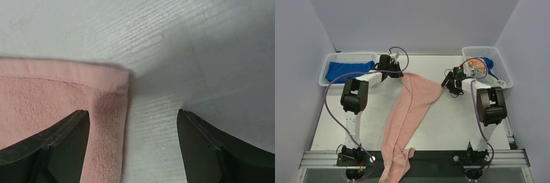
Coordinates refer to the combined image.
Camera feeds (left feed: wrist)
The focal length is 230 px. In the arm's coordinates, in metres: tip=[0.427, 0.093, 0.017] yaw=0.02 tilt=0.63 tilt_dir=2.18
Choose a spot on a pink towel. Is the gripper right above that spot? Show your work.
Pink towel: pixel (18, 102)
Spot straight below the gripper: (136, 104)
Offset right in the image ≈ -0.112 m
Offset up in the image ≈ -0.019 m
Image right, in the arm's axes = (cos(yaw), sin(yaw)) = (cos(0.02), sin(0.02)) = (1.000, 0.020)
Image up, in the arm's axes = (-sin(yaw), cos(yaw)) = (-0.020, 1.000)
Move = offset right × image right + offset up × image up = -0.112 × (1.000, 0.020) + (-0.019) × (-0.020, 1.000) = (-0.112, -0.021) m
Target = tip + move = (0.427, 0.093) + (-0.112, -0.021) = (0.315, 0.072) m
Distance to move = √((-0.112)² + (-0.021)²) = 0.114 m
Lined up (within 0.02 m)? 0.114 ≥ 0.02, so no
